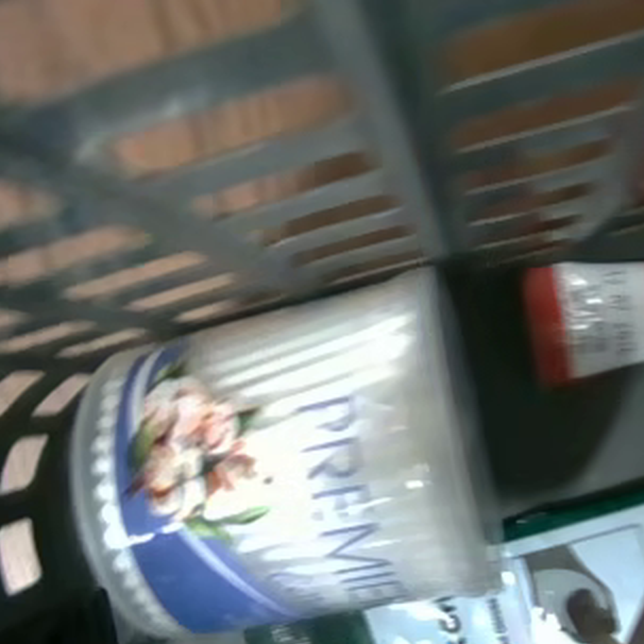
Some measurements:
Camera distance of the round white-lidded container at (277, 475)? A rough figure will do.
14 centimetres.

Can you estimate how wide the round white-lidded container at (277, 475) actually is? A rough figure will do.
9 centimetres.

